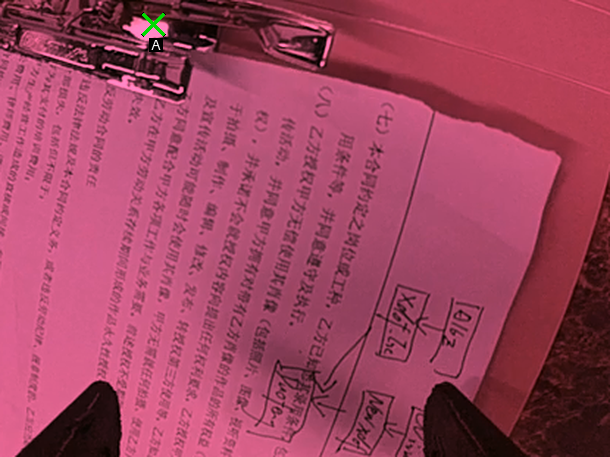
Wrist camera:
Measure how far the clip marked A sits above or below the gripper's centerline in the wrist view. up 65 mm
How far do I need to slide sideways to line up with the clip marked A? left 30 mm
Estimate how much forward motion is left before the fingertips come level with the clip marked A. approximately 60 mm
